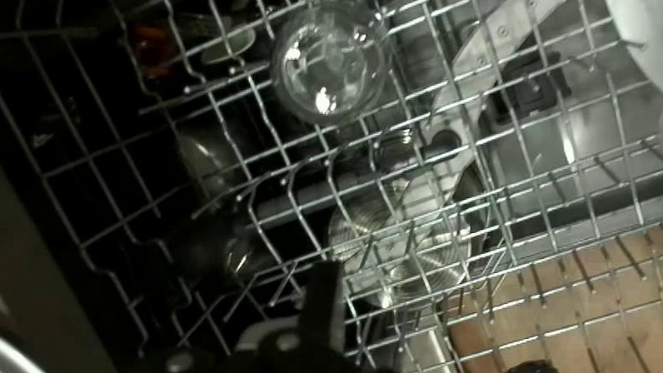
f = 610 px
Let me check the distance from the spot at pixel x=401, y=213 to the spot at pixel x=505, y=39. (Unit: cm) It comes to 18.7cm.
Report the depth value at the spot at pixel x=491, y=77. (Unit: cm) It's 55.2cm away.
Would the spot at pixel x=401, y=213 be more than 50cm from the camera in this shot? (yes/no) yes
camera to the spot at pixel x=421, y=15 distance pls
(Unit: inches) 21.7in.
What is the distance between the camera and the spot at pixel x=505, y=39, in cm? Roughly 54.8cm.
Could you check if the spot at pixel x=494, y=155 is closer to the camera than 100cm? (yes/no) yes
